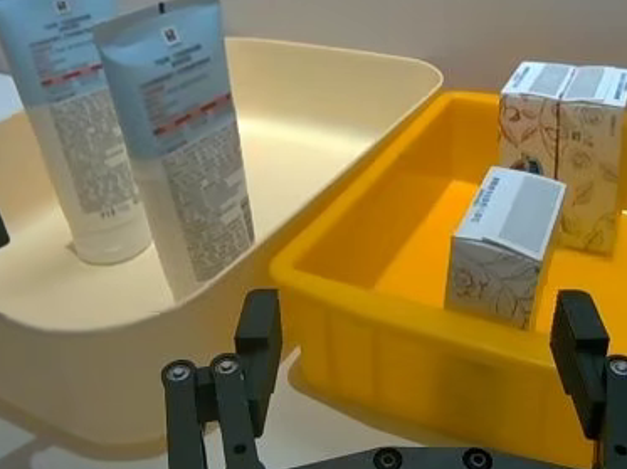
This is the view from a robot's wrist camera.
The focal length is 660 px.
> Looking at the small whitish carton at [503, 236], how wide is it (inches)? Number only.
1.3
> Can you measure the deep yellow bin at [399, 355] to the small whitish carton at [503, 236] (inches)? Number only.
2.8
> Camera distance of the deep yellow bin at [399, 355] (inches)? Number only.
10.9
